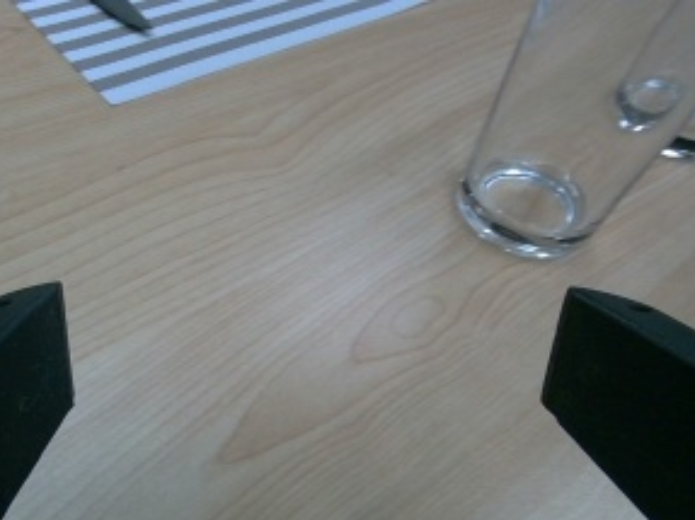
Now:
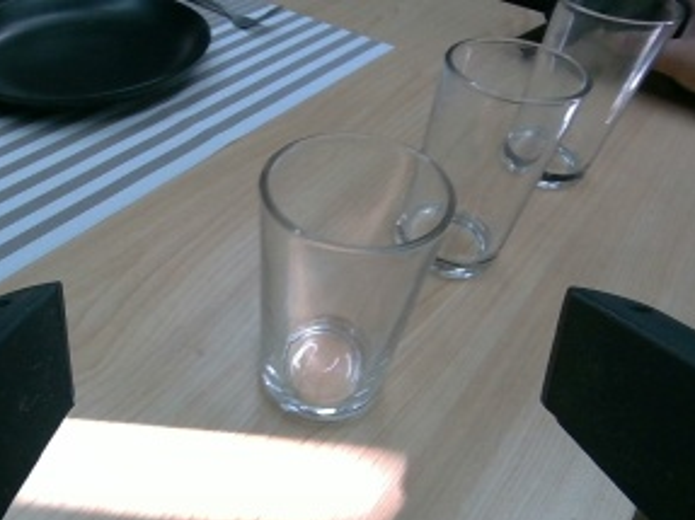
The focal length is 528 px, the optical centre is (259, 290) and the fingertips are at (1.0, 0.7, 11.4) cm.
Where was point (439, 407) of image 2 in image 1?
[656, 270]
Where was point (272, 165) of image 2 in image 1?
out of view
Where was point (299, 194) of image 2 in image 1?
out of view
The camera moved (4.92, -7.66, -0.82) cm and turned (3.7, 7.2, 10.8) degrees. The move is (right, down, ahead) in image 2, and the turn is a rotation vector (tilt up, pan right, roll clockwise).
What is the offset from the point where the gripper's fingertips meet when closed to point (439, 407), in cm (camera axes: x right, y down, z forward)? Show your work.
Same point in image 1: (656, 270)
Lens distortion: small
Corrected for the turn = (656, 270) rotated by (-3.7, -7.2, -10.8) degrees = (553, 242)
Parallax in y = 242 - 407 = -165 px
Pixels from centre = 242 - 290 = -48 px
Depth = (focal length * move down - pixels from centre * move ahead) / parallax = (528 * (-7.66) - (-48) * (-0.82)) / (-165) = (-4044.48 - 39.36) / (-165) = -4083.84 / (-165) = 24.8 cm
Right of the camera = (x - centre x) * depth / focal length = (439 - 259) * 24.8 / 528 = 8.5 cm
Down from the camera = (y - centre y) * depth / focal length = (407 - 290) * 24.8 / 528 = 5.5 cm
Offset = (right, down, depth) - fingertips = (8.5, 5.5, 24.8) - (1.0, 0.7, 11.4) = (7.5, 4.8, 13.4) cm
Would the fingertips close on that exact spot? no
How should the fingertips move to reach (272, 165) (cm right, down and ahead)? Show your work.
Same point in image 1: out of view, so can't triangulate
Estimated depth ≈ 17.8 cm
Right of the camera = (x - centre x) * depth / focal length = (272 - 259) * 17.8 / 528 = 0.4 cm
Down from the camera = (y - centre y) * depth / focal length = (165 - 290) * 17.8 / 528 = -4.2 cm
Offset = (right, down, depth) - fingertips = (0.4, -4.2, 17.8) - (1.0, 0.7, 11.4) = (-0.6, -4.9, 6.4) cm
Would the fingertips close on that exact spot? no
